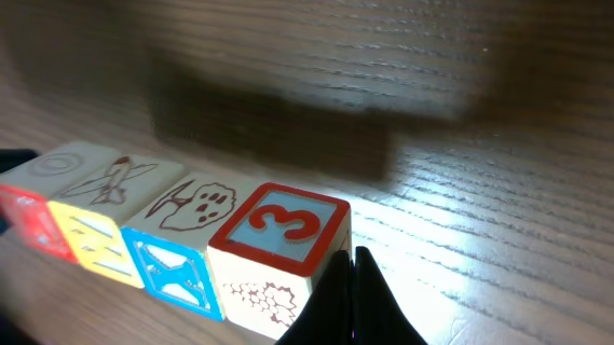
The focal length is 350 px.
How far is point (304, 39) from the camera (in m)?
0.128
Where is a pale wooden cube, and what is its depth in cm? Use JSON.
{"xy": [276, 242], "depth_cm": 9.2}
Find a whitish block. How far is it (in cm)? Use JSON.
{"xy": [37, 179], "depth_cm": 12.6}
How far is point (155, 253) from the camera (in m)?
0.103
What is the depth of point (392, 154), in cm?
12.8
